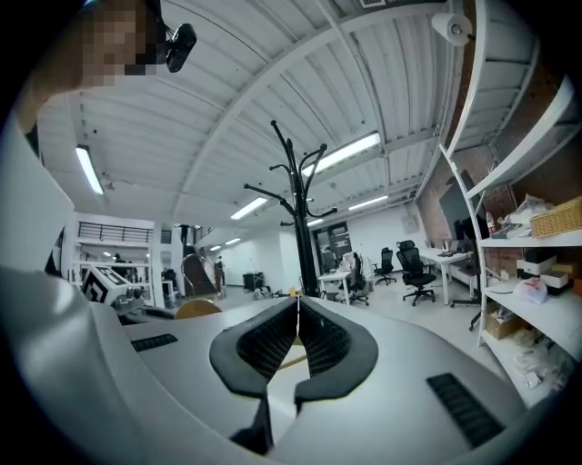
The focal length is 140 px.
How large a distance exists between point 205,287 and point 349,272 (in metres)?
5.579

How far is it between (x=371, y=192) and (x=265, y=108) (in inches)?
150.18

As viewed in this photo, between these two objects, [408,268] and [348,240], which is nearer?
[408,268]

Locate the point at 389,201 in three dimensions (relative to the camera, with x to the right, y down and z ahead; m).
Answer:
(3.327, -1.043, 4.256)

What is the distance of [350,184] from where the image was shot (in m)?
3.421

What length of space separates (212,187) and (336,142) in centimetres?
253.8

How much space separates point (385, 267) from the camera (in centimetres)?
390.3

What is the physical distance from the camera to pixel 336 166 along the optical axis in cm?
251.9

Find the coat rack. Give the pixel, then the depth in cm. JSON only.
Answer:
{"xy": [297, 218], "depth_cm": 47.6}

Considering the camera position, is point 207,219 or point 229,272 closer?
point 207,219

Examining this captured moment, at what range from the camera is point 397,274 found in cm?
428.5

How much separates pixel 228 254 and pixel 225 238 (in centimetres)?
103.0

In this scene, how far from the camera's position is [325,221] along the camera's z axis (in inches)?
197.13

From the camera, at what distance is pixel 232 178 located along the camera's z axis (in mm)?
2455

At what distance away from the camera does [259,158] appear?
2.087 meters

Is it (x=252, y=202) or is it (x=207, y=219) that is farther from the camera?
(x=207, y=219)

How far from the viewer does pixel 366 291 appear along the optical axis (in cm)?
310.8

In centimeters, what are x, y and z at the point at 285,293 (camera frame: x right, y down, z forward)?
(-36.6, 219.2, 448.1)
